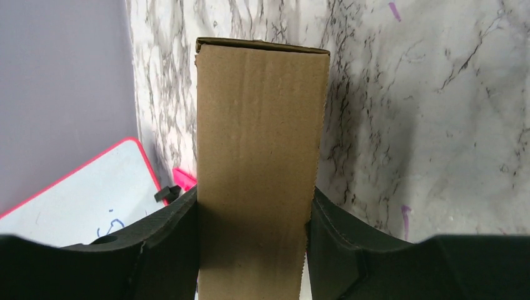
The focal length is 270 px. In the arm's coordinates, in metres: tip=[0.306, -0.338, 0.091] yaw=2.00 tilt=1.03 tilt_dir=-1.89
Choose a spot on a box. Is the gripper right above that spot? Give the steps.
Box: pixel (262, 81)
Spot straight below the gripper: (335, 163)
Offset right in the picture ≈ 0.024 m (measured in the arm's xy plane; from this camera angle, the point appears left of the landing spot)
Offset up in the picture ≈ 0.056 m
Picture right, in the arm's axes = (cos(yaw), sin(yaw)) = (cos(2.00), sin(2.00)) = (-0.416, 0.909)
Picture up, in the arm's axes = (-sin(yaw), cos(yaw)) = (-0.909, -0.416)
Move = offset right × picture right + offset up × picture up = 0.024 × (-0.416, 0.909) + 0.056 × (-0.909, -0.416) = (-0.061, -0.001) m
New position = tip + move = (0.306, -0.338) + (-0.061, -0.001) = (0.245, -0.339) m
Length of the move = √((-0.061)² + (-0.001)²) = 0.061 m
Lined up (within 0.02 m)? 0.061 ≥ 0.02, so no
